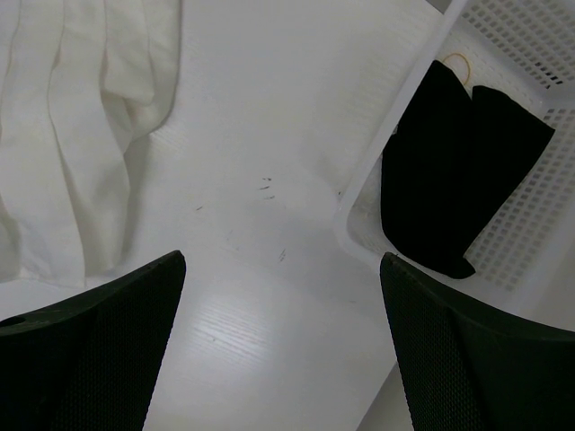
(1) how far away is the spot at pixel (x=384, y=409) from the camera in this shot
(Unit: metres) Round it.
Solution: Close to 0.53 m.
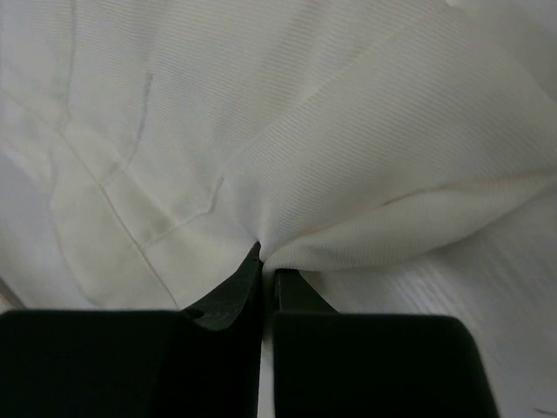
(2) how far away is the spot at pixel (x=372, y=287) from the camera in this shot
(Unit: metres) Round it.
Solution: Close to 0.13 m.
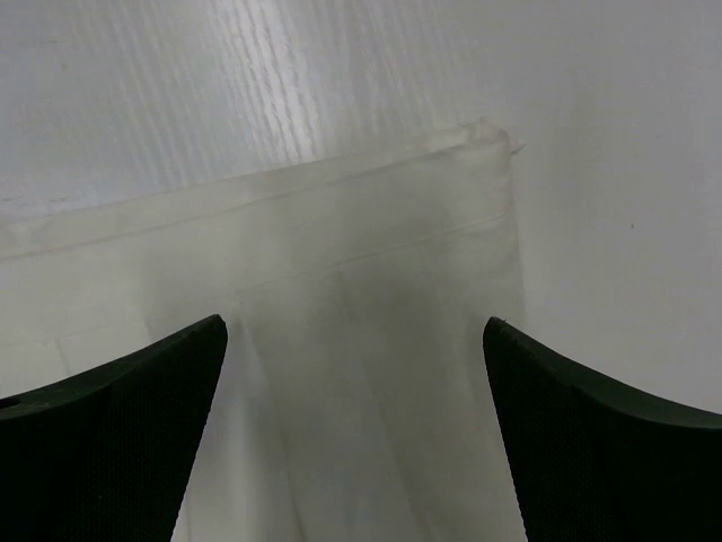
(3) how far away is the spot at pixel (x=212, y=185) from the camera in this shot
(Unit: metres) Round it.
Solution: Close to 0.17 m.
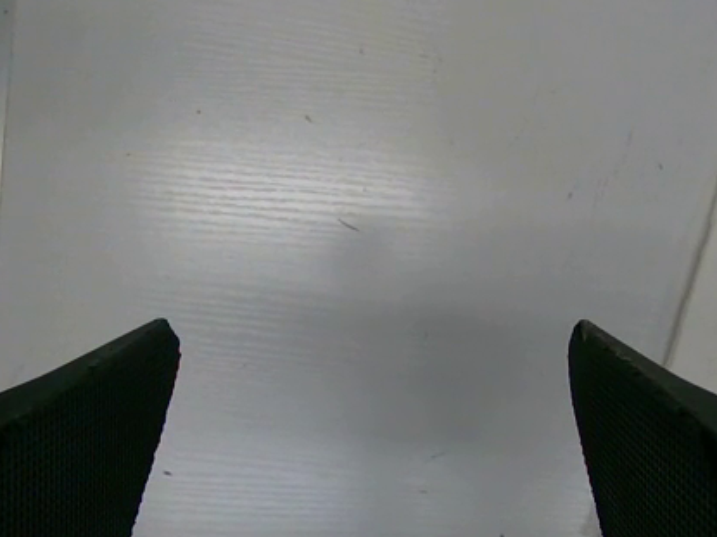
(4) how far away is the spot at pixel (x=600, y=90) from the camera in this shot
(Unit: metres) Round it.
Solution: Close to 0.34 m.
